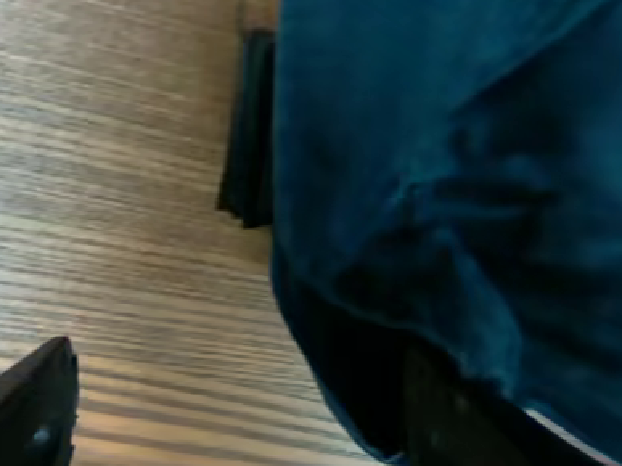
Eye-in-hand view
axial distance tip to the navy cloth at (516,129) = 38 millimeters
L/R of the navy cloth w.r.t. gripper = right
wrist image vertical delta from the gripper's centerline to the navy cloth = up 32 millimeters
